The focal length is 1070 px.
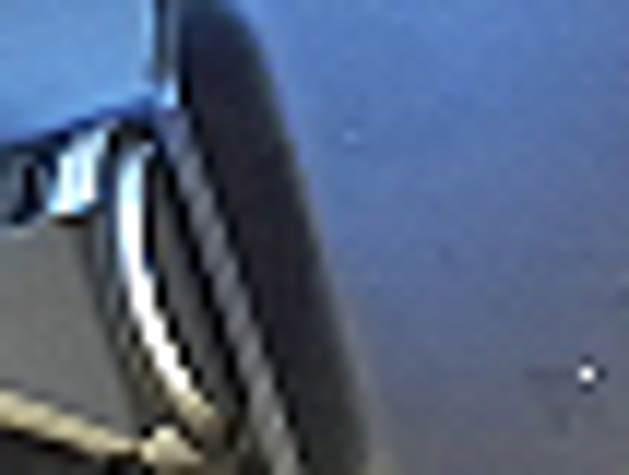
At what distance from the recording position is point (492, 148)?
39.6 centimetres

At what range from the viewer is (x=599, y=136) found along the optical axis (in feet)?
1.27

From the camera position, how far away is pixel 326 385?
1.321 feet

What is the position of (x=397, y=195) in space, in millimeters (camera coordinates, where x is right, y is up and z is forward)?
(31, 16, 403)

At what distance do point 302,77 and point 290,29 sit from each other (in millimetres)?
20

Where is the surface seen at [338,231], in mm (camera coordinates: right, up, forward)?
(8, 3, 406)

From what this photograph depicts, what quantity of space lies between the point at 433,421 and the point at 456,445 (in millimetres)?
12

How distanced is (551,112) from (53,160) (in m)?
0.18

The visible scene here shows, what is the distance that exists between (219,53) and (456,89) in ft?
0.31

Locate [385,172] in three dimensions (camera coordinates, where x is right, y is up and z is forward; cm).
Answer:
(2.6, 2.5, 40.4)

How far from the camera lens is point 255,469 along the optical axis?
1.298ft

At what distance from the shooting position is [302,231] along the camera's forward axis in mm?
409

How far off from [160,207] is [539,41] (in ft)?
0.49

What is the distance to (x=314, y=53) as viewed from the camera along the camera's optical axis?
0.41 m

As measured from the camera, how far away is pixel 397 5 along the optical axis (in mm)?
406

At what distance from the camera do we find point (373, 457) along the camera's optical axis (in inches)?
15.72

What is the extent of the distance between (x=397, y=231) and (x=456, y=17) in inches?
3.28

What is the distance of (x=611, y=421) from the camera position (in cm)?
38.4
